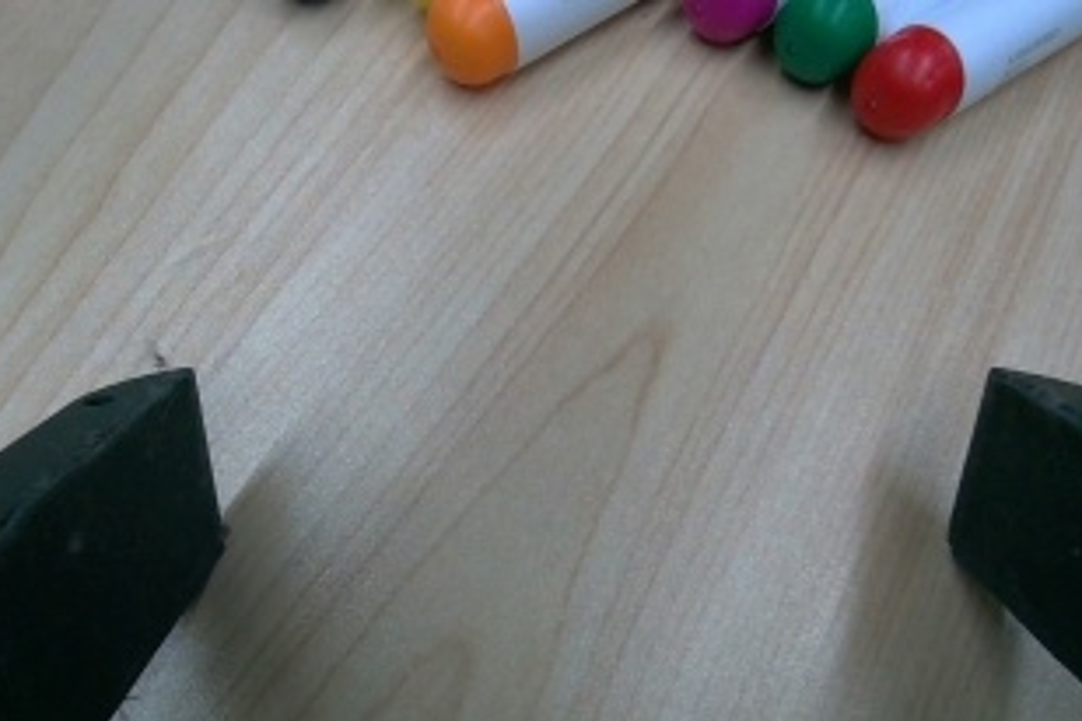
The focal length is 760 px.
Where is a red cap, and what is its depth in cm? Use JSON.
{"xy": [908, 78], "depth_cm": 10.8}
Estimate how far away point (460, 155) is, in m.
0.117
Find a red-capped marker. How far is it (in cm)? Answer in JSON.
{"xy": [975, 43], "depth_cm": 10.8}
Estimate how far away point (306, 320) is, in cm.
10.6
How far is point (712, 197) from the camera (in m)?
0.114
